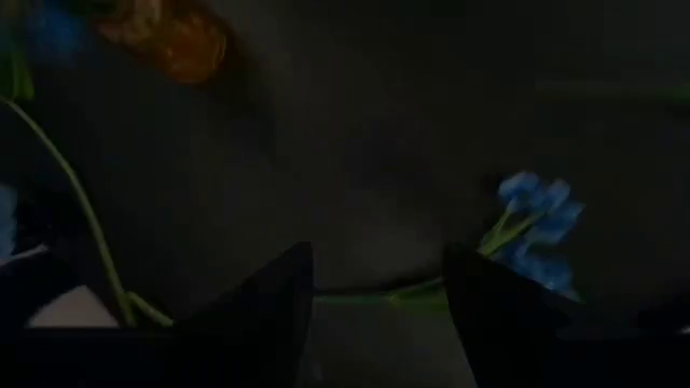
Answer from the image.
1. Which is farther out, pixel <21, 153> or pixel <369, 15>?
Pixel <21, 153>.
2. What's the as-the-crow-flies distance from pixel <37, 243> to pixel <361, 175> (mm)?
332 mm.
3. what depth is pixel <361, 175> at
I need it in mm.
305 mm.
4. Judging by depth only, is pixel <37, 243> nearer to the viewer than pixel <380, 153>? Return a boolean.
False
